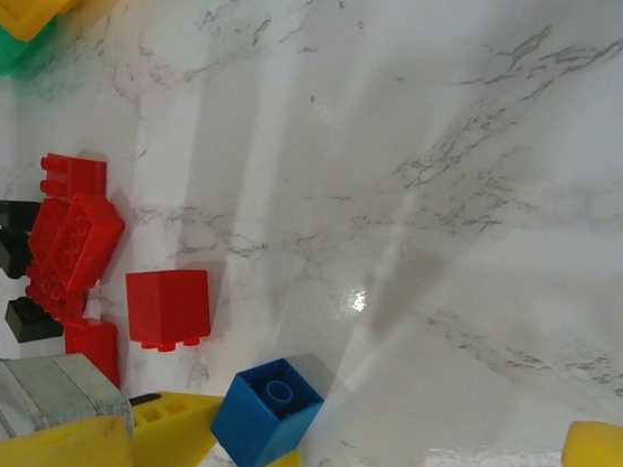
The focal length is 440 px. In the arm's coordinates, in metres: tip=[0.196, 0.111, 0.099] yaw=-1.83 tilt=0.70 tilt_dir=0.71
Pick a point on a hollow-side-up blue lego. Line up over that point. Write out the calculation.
Hollow-side-up blue lego: at (271, 405)
Going straight down, the gripper lands at: (482, 359)
Gap right in the picture ~ -0.088 m
Gap up in the picture ~ -0.031 m
Picture right, in the arm's axes = (cos(yaw), sin(yaw)) = (cos(-1.83), sin(-1.83)) = (-0.256, -0.967)
Picture up, in the arm's axes = (-sin(yaw), cos(yaw)) = (0.967, -0.256)
Move = gap right * picture right + gap up * picture up = -0.088 * (-0.256, -0.967) + (-0.031) * (0.967, -0.256) = (-0.007, 0.093) m
Goal = tip + move = (0.196, 0.111) + (-0.007, 0.093) = (0.189, 0.204) m
Distance to move = sqrt((-0.007)**2 + 0.093**2) = 0.093 m
Already lined up (within 0.02 m)? 0.093 >= 0.02, so no
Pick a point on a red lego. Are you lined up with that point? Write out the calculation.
Red lego: at (169, 314)
Going straight down, the gripper lands at: (482, 359)
Gap right in the picture ~ -0.158 m
Gap up in the picture ~ 0.006 m
Picture right, in the arm's axes = (cos(yaw), sin(yaw)) = (cos(-1.83), sin(-1.83)) = (-0.256, -0.967)
Picture up, in the arm's axes = (-sin(yaw), cos(yaw)) = (0.967, -0.256)
Move = gap right * picture right + gap up * picture up = -0.158 * (-0.256, -0.967) + 0.006 * (0.967, -0.256) = (0.046, 0.151) m
Goal = tip + move = (0.196, 0.111) + (0.046, 0.151) = (0.242, 0.262) m
Distance to move = sqrt(0.046**2 + 0.151**2) = 0.158 m
Lined up (within 0.02 m)? 0.158 >= 0.02, so no
